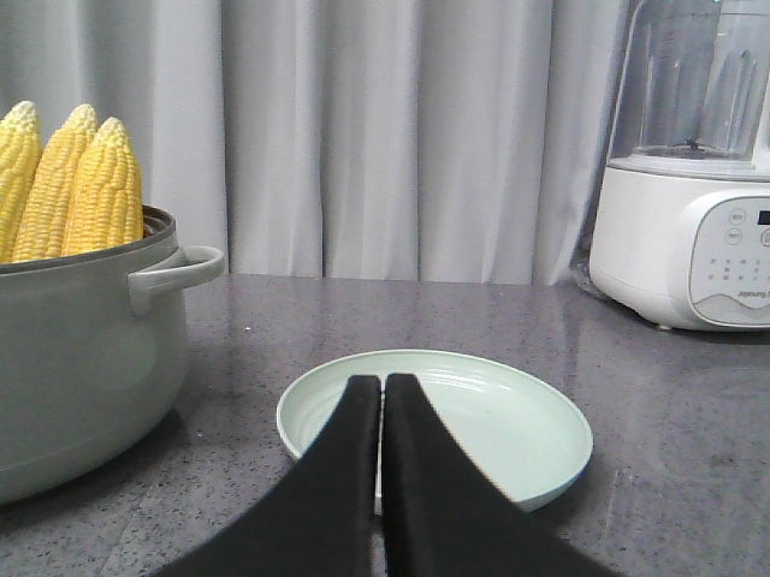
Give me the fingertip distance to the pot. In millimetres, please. 241mm
